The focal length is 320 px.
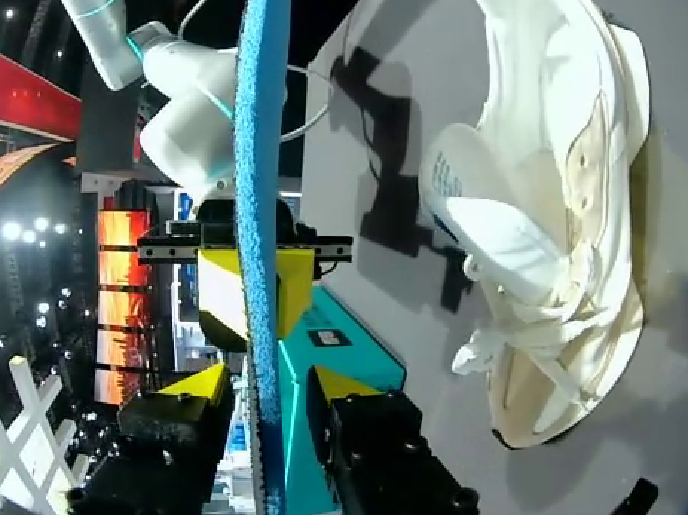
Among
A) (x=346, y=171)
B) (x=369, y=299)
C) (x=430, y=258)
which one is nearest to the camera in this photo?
(x=430, y=258)

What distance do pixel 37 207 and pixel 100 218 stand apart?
1.489 metres

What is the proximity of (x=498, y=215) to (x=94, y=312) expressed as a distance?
7.128 metres

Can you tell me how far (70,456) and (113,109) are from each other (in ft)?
21.805

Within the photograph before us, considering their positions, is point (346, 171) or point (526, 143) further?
point (346, 171)

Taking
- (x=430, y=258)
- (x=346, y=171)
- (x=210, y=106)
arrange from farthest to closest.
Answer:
1. (x=346, y=171)
2. (x=430, y=258)
3. (x=210, y=106)

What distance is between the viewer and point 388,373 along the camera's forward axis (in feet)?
1.215

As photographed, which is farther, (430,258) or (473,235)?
(430,258)

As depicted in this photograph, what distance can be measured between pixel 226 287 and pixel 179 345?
21.747 ft

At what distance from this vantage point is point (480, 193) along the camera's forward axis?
11.7cm

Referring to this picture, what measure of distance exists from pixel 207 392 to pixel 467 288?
265 mm

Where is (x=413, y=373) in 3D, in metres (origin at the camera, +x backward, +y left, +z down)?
(-0.361, -0.089, 0.140)

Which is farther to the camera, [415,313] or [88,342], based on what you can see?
[88,342]

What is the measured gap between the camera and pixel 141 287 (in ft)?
17.511

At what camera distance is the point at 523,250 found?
88 millimetres

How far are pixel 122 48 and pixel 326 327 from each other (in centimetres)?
59.2

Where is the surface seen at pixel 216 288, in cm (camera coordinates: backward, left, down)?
(-10.7, 4.6, 1.2)

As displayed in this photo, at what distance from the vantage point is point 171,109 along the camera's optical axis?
0.280m

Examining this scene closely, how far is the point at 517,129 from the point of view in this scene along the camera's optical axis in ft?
0.476

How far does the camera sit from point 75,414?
13.266 feet

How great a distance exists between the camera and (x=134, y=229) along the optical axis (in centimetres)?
519.5

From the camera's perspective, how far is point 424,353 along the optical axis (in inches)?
13.66

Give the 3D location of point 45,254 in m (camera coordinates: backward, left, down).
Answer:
(-3.718, 5.243, -0.031)
